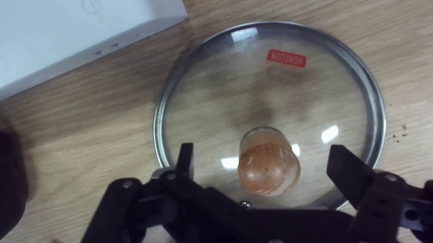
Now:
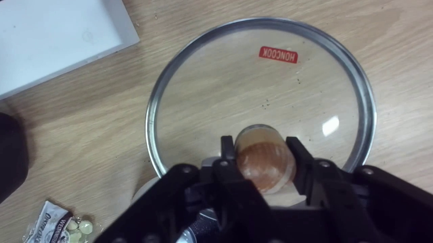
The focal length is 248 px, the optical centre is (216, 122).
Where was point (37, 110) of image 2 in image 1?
[35, 123]
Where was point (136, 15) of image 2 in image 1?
out of view
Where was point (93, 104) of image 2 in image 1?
[113, 118]
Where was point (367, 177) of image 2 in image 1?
on the gripper
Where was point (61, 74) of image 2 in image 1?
[67, 72]
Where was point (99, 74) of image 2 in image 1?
[121, 73]
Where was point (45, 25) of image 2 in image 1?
out of view
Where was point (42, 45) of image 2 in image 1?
[11, 21]
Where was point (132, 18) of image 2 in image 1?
out of view
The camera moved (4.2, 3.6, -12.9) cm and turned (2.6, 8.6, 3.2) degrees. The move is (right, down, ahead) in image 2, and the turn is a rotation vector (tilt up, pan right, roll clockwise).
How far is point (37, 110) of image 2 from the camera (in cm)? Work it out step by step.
Match in image 1: (35, 123)
Lens distortion: small
With the camera's turn undone = (35, 123) rotated by (-2.6, -8.6, -3.2) degrees = (-29, 148)
Shift in x = -29 - 37 = -66 px
Pixels from centre = -29 - 216 = -245 px
Depth = (focal length × move right - pixels from centre × move ahead) / shift = (248 × 4.2 - (-245) × (-12.9)) / (-66) = (1041.6 - 3160.5) / (-66) = -2118.9 / (-66) = 32.1 cm
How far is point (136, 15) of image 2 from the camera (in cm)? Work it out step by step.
Match in image 1: out of view, so can't triangulate
Estimated depth ≈ 29.5 cm
